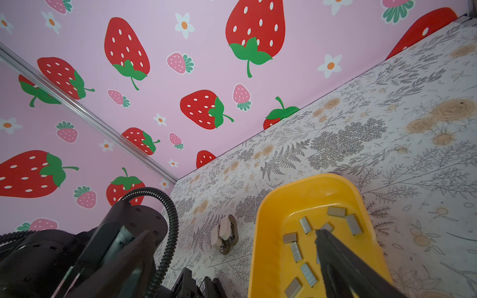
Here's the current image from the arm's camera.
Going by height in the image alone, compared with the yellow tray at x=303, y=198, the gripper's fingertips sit lower.
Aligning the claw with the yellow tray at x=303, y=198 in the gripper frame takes 13.0 centimeters to the right and 13.5 centimeters down.
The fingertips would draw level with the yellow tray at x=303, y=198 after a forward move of 17.2 centimeters.
